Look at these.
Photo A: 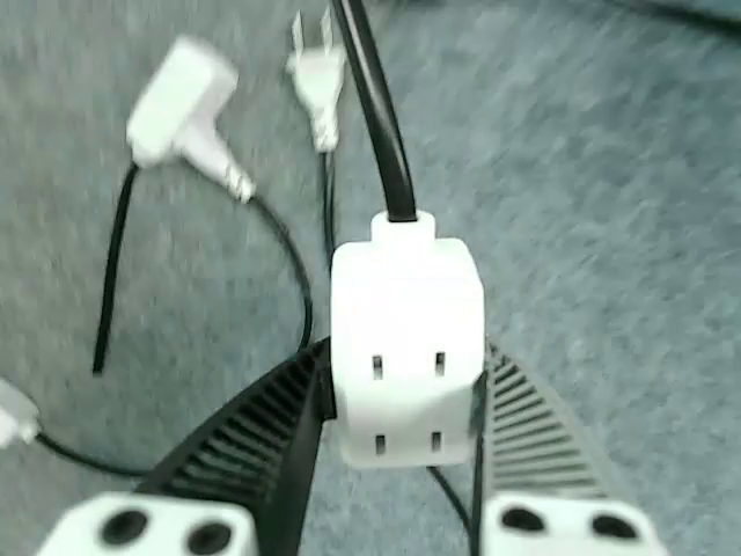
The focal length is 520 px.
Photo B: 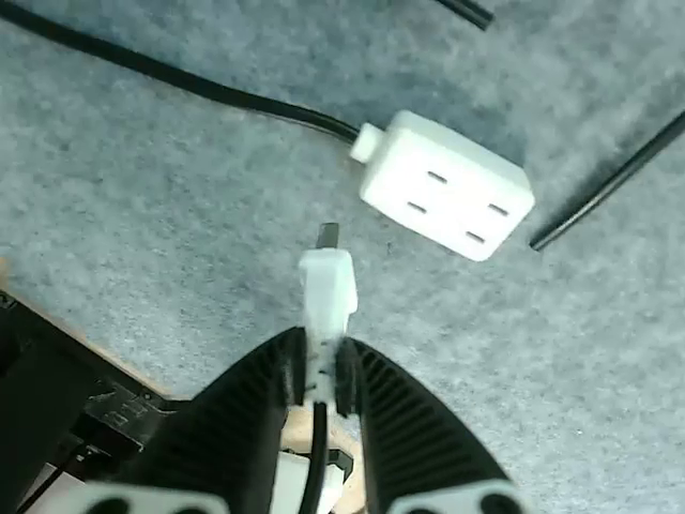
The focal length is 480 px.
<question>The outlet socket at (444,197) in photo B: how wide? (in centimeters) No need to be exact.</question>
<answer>approximately 3 cm</answer>
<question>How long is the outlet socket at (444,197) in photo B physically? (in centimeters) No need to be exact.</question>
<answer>approximately 6 cm</answer>
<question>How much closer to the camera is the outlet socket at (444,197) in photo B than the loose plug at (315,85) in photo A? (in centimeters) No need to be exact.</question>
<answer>7 cm</answer>
